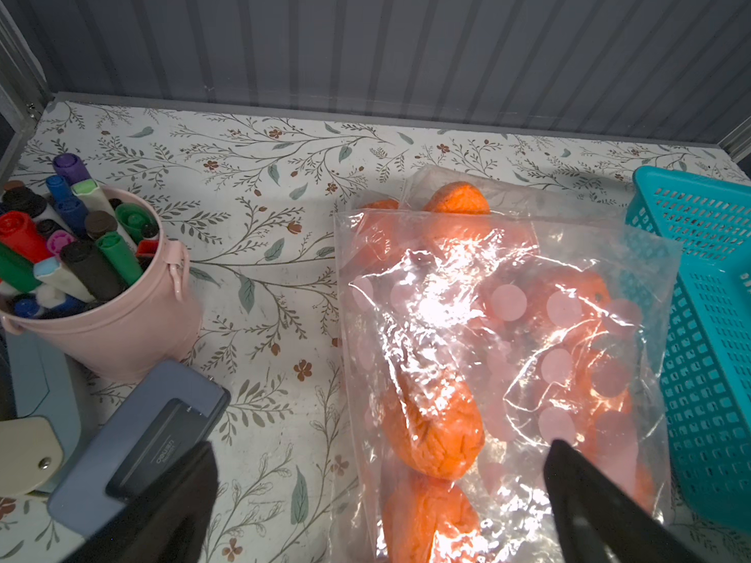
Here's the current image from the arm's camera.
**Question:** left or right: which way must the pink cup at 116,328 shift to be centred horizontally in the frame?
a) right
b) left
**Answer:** a

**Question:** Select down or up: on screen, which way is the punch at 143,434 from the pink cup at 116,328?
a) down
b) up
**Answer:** a

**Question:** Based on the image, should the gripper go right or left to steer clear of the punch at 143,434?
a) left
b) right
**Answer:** b

